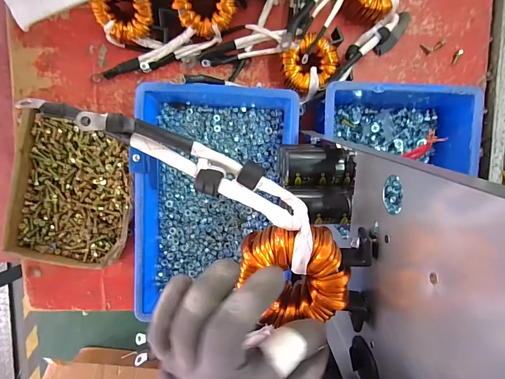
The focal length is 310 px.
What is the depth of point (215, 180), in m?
0.20
